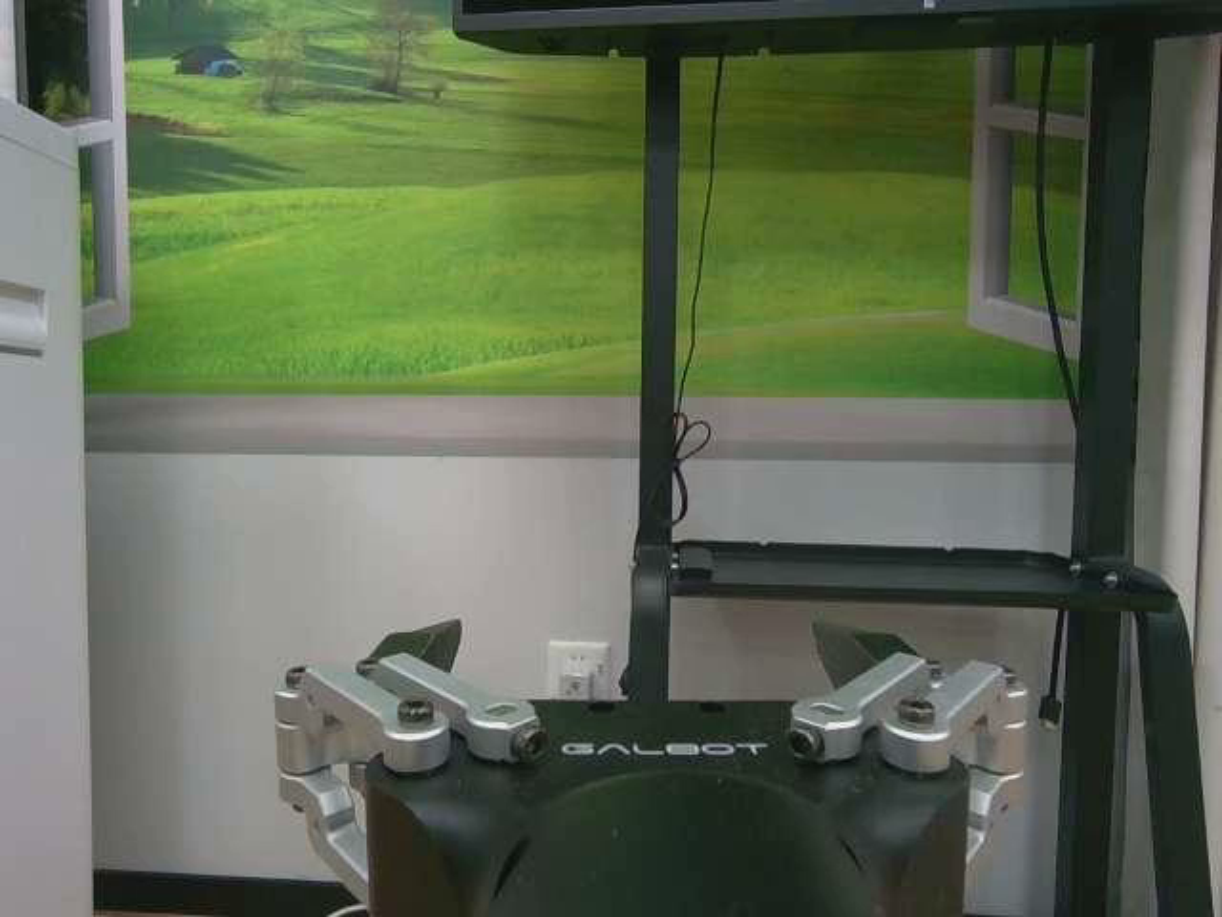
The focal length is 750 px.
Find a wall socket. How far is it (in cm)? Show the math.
Position in the image: (579, 663)
Endpoints: (548, 670), (611, 670)
Apparent size = 611 − 548 = 63 px
Real size ≈ 8.8 cm
Depth = focal length × real size ÷ apparent size = 750 × 8.8 ÷ 63 = 104.8 cm
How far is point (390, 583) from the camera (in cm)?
106.0
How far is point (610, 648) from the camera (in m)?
1.042
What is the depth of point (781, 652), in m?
1.028
